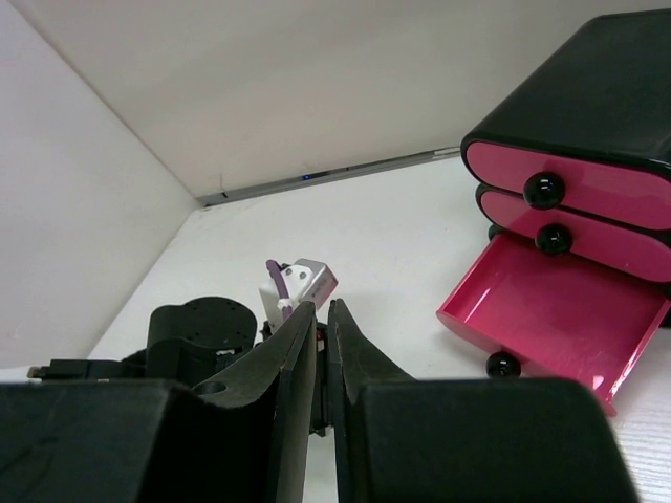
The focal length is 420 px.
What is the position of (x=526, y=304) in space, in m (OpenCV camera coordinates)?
(0.191, 0.050, 0.417)

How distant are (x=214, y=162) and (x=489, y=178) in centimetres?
68.8

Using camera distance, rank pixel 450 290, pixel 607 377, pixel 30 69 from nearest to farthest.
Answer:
pixel 607 377 < pixel 450 290 < pixel 30 69

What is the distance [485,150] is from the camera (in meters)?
0.370

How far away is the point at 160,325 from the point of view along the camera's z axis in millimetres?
265

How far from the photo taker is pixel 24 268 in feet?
2.367

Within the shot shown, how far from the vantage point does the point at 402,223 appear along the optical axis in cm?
62.1

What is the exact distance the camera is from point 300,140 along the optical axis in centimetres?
80.7

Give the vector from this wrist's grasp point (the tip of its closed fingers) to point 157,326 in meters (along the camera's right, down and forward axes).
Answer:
(-0.110, 0.027, 0.116)

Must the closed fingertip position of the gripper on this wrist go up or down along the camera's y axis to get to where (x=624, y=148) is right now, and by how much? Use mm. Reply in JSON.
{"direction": "up", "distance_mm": 90}

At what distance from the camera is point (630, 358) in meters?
0.328

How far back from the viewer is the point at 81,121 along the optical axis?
32.24 inches

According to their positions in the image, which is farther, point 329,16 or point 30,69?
point 30,69

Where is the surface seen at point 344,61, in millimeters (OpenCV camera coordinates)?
(11, -309, 660)

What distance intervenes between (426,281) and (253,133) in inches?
19.57

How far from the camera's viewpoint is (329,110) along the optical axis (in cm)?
73.7

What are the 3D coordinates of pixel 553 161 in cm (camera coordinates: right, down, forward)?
(16.5, -7.1, 31.6)

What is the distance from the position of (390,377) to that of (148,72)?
87.5cm

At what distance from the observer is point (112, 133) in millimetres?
870

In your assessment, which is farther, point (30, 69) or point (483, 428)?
point (30, 69)

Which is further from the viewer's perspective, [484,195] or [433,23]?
[433,23]

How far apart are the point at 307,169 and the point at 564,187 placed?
60.2cm

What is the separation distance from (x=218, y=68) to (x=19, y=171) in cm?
39.6

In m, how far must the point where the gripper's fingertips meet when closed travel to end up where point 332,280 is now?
0.217

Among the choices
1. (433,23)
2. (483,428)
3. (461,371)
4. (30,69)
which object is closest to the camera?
(483,428)

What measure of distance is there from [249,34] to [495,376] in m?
0.626

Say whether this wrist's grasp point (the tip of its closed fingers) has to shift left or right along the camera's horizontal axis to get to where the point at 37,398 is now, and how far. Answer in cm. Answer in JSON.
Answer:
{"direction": "left", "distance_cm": 1.9}
